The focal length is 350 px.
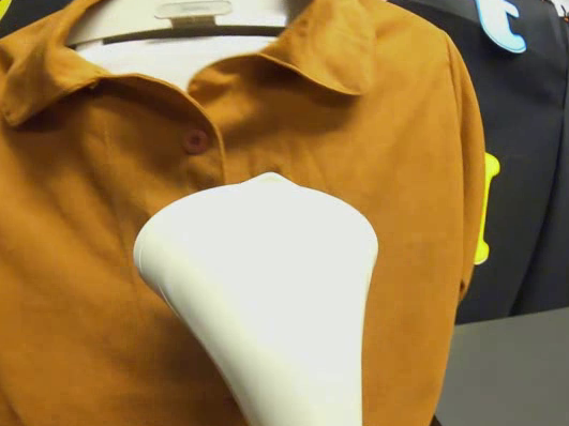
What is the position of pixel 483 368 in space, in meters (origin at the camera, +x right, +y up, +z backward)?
(0.219, -0.185, -0.302)

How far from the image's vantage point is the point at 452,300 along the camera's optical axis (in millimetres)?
223

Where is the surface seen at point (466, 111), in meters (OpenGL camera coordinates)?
(0.132, 0.096, -0.233)

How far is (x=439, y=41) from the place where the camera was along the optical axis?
22.8cm

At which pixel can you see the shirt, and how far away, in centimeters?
[53, 275], 17.7 centimeters

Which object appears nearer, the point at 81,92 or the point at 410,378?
the point at 81,92

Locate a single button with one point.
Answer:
(195,141)

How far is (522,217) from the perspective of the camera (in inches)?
32.48

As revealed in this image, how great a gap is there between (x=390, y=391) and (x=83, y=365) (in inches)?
8.90

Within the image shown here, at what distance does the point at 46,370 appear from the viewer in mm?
175

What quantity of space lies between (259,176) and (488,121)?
0.764 metres

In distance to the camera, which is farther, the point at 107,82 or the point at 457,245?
the point at 457,245

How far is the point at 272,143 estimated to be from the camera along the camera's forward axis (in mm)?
201

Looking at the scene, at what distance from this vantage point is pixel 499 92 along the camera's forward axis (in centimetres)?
71.4

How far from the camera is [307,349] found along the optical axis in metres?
0.099

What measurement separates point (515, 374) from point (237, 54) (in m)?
0.427

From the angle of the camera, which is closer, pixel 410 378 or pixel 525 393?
pixel 410 378

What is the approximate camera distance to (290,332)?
0.100m

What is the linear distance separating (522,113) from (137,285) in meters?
0.965

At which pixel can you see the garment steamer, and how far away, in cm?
(276, 317), 10.1 cm
